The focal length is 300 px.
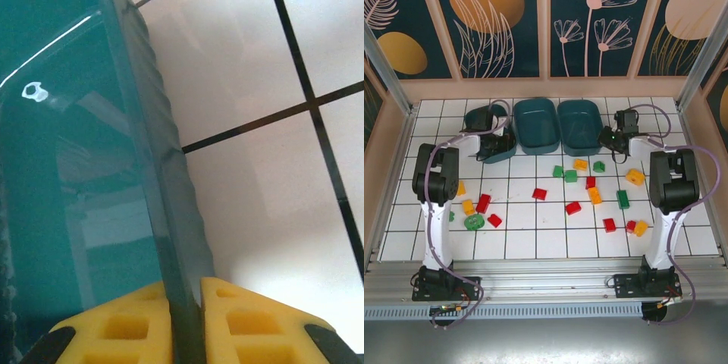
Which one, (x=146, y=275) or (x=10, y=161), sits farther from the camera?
(x=10, y=161)

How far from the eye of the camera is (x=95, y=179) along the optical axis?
18.0 centimetres

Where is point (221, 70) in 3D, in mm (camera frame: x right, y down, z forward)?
(19, -55, 150)

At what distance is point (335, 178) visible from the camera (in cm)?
11.9

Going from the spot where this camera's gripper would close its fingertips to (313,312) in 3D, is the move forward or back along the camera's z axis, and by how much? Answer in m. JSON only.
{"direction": "forward", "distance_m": 0.024}

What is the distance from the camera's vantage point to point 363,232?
0.368 feet

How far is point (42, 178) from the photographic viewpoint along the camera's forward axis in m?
0.201

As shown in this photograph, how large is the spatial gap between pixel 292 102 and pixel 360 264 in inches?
2.81

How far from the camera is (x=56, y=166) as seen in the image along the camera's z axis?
196 millimetres

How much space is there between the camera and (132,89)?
92mm

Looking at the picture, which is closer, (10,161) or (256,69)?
(256,69)

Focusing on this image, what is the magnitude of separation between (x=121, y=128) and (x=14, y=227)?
109mm

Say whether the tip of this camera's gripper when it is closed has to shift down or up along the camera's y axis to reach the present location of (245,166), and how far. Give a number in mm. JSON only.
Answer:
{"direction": "up", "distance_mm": 42}

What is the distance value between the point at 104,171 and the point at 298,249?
11.4cm

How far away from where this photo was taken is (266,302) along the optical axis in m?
0.073

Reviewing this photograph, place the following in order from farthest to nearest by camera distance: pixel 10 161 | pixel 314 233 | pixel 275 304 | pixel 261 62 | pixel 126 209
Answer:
pixel 10 161
pixel 126 209
pixel 261 62
pixel 314 233
pixel 275 304

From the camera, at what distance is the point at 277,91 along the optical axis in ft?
0.442

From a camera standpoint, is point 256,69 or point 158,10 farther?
point 158,10

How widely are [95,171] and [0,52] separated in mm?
114

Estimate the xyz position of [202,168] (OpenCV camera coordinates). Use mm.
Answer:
(10, -6, 147)

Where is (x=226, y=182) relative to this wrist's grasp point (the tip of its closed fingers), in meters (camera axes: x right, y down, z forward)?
(0.019, -0.035, 0.048)

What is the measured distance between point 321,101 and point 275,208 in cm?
4.9

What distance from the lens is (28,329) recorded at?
190 millimetres

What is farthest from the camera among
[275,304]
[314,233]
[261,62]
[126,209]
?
[126,209]

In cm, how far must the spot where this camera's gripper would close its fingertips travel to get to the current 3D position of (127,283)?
7.7

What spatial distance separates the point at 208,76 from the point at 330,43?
56 mm

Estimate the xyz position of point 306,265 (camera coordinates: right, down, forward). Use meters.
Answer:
(0.050, 0.033, 0.120)
